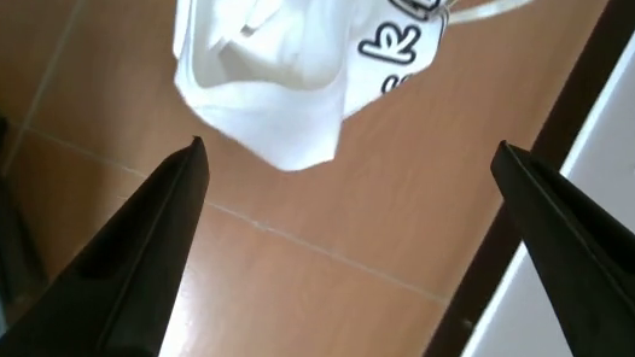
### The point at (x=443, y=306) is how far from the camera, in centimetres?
80.0 centimetres

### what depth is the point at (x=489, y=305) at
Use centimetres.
73.1 centimetres

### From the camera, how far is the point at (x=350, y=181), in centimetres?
70.3 centimetres

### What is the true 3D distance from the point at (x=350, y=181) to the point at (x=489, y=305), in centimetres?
35.4 centimetres

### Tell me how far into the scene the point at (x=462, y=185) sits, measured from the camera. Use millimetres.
747 millimetres

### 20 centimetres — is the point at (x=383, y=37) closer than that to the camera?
No

